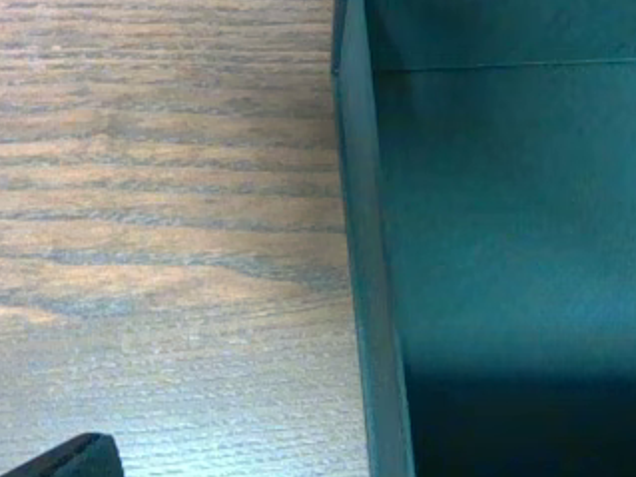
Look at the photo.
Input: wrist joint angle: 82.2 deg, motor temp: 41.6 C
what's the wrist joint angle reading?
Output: The wrist joint angle reads 82.2 deg.
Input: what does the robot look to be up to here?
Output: It's hard to tell from one frame, but the camera is over a table next to an open bin and nothing is visibly being held.
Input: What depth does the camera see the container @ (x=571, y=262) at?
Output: 25.3 cm
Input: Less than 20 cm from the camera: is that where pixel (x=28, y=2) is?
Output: no
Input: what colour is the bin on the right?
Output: dark teal green
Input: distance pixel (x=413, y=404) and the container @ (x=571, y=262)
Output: 8.6 cm
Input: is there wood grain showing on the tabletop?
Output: yes, there is
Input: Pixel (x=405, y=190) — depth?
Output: 25.8 cm
